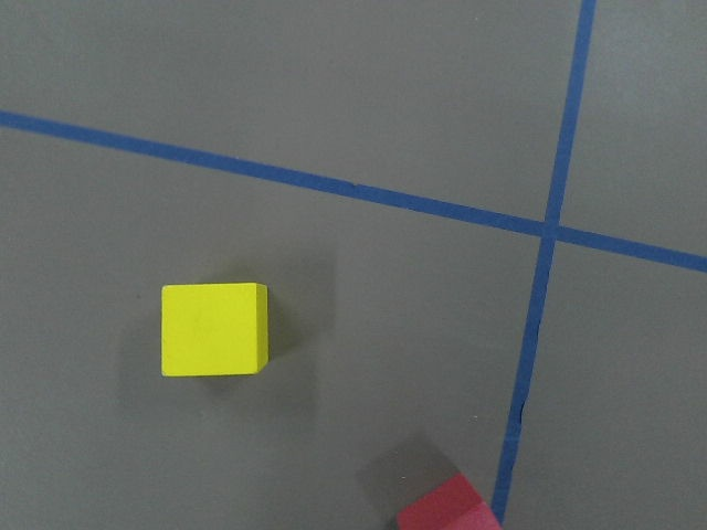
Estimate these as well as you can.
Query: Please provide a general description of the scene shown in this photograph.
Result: The photograph shows a plain grey surface crossed by two blue lines that intersect towards the right. A yellow block rests to the left of centre, and a red block is partly visible at the bottom edge.
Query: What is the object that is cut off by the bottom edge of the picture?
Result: A red block
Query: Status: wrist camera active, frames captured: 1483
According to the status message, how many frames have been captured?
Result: 1483 frames
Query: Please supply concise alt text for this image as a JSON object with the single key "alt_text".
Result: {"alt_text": "A yellow block and a partly visible red block on a grey surface marked with intersecting blue lines"}
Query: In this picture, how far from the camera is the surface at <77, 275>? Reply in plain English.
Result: I'd say 32.1 cm.
